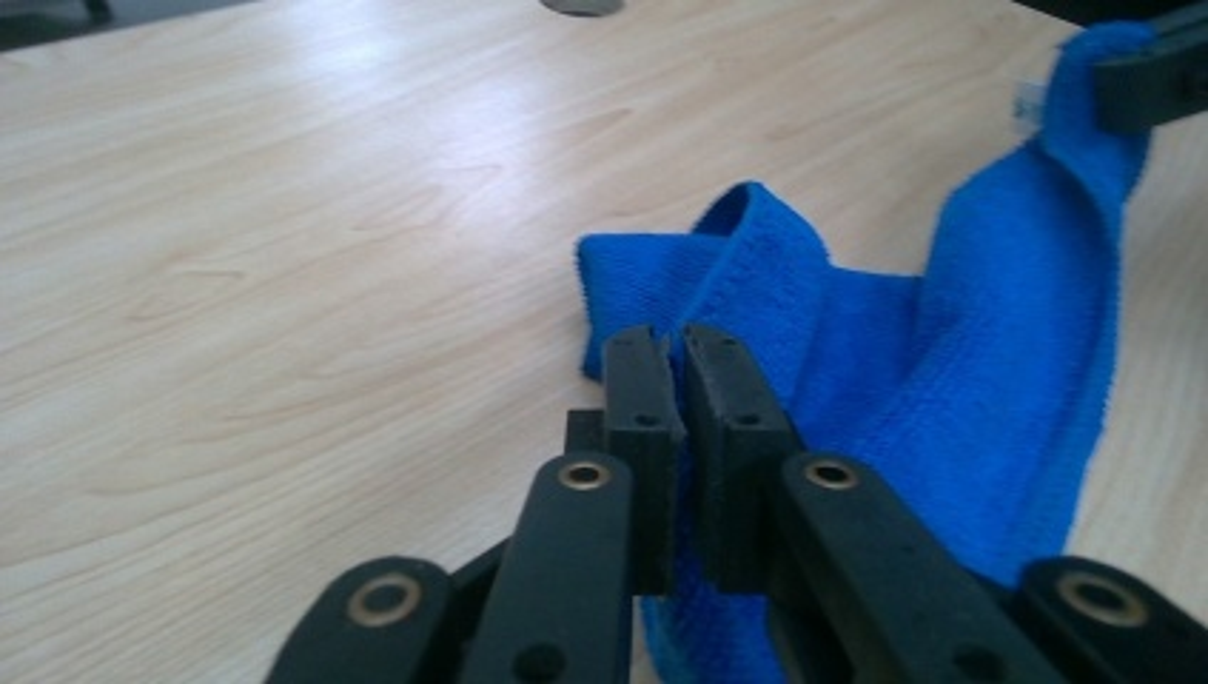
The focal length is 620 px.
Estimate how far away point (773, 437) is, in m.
0.08
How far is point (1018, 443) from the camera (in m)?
0.14
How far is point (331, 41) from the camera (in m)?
0.29
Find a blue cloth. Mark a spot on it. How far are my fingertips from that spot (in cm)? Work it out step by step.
Where the fingertips would meet: pixel (661, 377), depth ~ 11.2 cm
Blue cloth: pixel (938, 371), depth ~ 14.5 cm
Forward = object depth - fingertip depth = 14.5 - 11.2 = 3.3 cm
Right of the fingertips ~ 6.9 cm
Down from the fingertips ~ 0.1 cm
Total distance = sqrt(forward**2 + right**2 + down**2) = sqrt(3.3**2 + 6.9**2 + 0.1**2) = 7.6 cm
